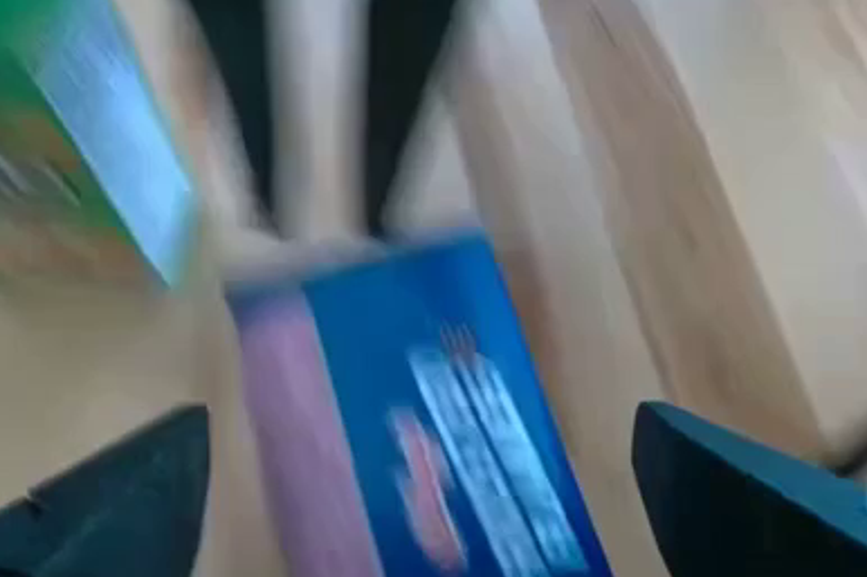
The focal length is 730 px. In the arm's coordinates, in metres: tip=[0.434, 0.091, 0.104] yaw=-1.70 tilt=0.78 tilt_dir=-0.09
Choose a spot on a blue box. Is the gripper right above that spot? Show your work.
Blue box: at (463, 463)
Spot straight below the gripper: (432, 432)
Gap right in the image ≈ 0.005 m
Gap up in the image ≈ -0.005 m
Image right, in the arm's axes = (cos(yaw), sin(yaw)) = (cos(-1.70), sin(-1.70)) = (-0.129, -0.992)
Image up, in the arm's axes = (-sin(yaw), cos(yaw)) = (0.992, -0.129)
Move = gap right × image right + gap up × image up = 0.005 × (-0.129, -0.992) + (-0.005) × (0.992, -0.129) = (-0.006, -0.004) m
Goal = tip + move = (0.434, 0.091) + (-0.006, -0.004) = (0.428, 0.087) m
Length of the move = √((-0.006)² + (-0.004)²) = 0.007 m
Lined up (within 0.02 m)? 0.007 < 0.02, so yes
